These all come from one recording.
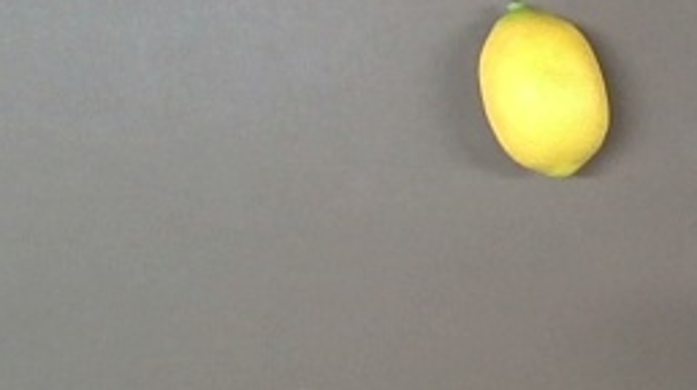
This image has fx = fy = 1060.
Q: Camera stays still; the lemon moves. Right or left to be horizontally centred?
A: left
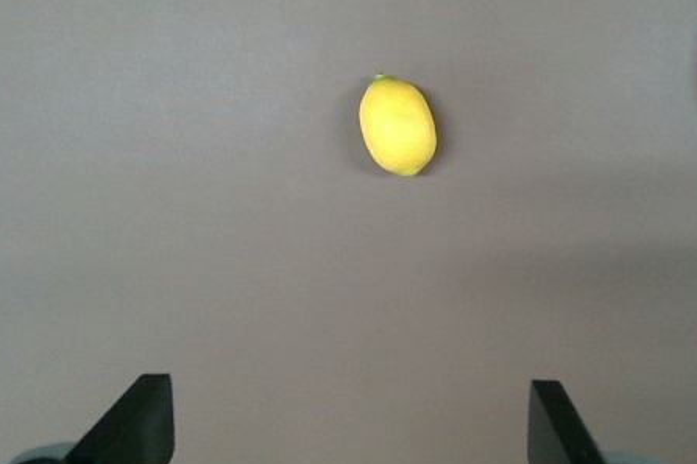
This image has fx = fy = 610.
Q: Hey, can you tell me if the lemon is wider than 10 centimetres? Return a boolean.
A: false
